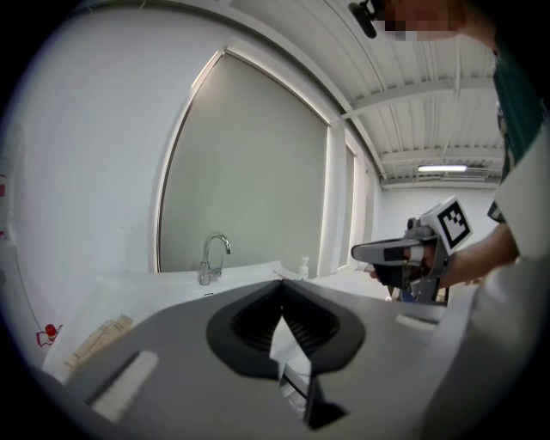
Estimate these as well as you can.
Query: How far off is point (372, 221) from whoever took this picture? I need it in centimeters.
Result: 255.2 cm.
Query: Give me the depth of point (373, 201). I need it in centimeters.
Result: Roughly 256.9 cm.
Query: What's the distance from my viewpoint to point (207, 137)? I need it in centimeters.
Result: Around 67.3 cm.
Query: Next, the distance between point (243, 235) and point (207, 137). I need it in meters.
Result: I'd say 0.679 m.
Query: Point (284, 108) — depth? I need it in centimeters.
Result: Depth: 104.6 cm.
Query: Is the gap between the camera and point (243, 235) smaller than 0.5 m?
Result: No.
